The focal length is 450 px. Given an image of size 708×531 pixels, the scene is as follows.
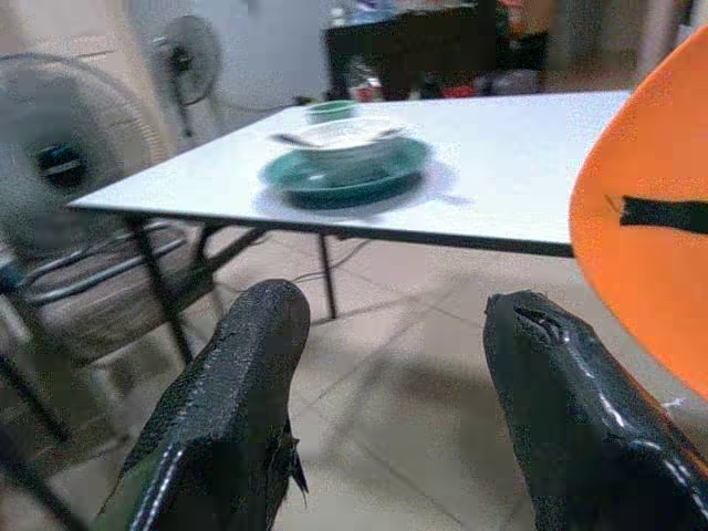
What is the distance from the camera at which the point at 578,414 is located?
0.064m

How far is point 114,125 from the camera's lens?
40.86 inches

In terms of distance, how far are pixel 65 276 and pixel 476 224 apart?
1.046 meters

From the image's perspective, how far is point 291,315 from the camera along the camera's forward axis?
8.1 cm

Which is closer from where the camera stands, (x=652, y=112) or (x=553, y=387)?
(x=553, y=387)

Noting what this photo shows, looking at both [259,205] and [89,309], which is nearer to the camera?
[259,205]

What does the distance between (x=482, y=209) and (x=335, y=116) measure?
32.0 centimetres

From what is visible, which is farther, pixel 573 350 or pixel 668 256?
pixel 668 256

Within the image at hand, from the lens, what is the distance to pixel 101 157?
1016mm

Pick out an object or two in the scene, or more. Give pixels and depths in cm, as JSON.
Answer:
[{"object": "fan", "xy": [61, 165], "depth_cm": 96.7}]

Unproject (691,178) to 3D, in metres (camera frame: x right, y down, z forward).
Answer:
(0.163, -0.043, 0.220)

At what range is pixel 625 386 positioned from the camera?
2.50 inches

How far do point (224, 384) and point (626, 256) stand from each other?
23.7 centimetres

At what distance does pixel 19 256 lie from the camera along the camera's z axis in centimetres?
111.1

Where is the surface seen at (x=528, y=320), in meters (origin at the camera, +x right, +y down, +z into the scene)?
(0.029, 0.009, 0.078)

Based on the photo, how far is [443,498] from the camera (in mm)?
897

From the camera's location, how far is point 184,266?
1049 mm

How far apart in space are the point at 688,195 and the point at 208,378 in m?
0.247
